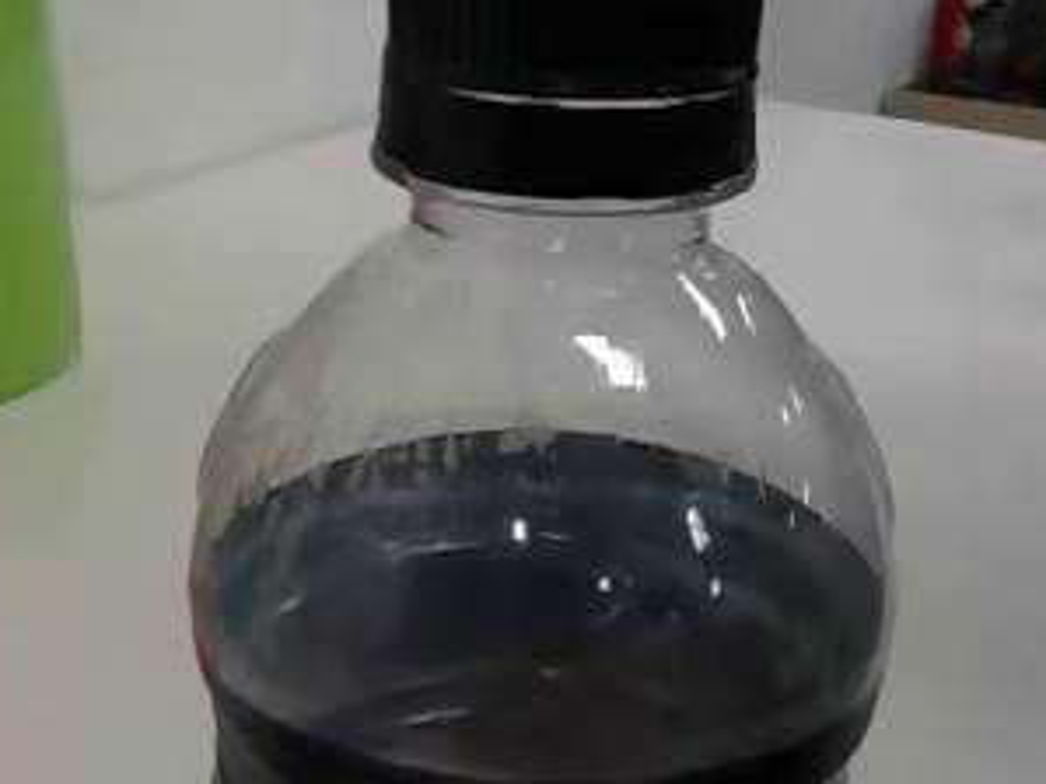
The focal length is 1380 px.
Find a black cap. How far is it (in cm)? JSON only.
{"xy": [554, 36], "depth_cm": 9.9}
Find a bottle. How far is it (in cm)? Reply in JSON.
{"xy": [543, 635], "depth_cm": 10.9}
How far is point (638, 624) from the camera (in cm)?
10.9
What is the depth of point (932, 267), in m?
0.610
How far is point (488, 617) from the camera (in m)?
0.109
